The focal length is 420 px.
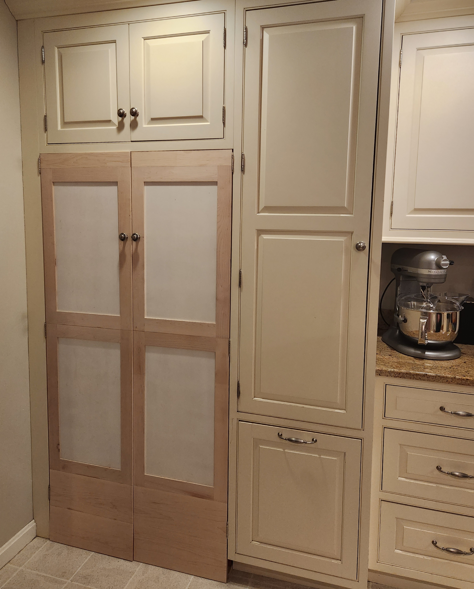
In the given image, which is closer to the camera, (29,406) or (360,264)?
(360,264)

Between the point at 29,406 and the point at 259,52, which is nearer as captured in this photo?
the point at 259,52

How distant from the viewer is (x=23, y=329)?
6.16 feet

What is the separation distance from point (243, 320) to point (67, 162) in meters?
0.99

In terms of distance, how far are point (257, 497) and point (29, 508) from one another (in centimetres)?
111

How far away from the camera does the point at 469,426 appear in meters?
1.53

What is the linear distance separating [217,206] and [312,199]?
0.36m

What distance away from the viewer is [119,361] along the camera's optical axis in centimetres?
180

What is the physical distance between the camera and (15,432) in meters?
1.87

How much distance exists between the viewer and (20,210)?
1.83 meters

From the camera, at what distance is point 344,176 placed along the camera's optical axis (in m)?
1.47

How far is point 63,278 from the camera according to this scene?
6.01 ft

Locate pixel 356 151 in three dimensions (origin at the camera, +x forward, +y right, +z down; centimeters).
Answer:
(146, 41, -50)

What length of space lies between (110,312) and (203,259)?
48 centimetres

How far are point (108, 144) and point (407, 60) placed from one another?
1267mm

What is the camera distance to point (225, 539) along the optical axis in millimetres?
1745

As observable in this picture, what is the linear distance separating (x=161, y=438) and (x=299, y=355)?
0.70 m

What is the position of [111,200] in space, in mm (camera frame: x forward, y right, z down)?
(1718, -515, -385)

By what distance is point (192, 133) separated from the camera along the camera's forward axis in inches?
62.9

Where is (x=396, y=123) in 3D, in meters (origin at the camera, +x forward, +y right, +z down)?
(1.75, 0.67, -0.71)
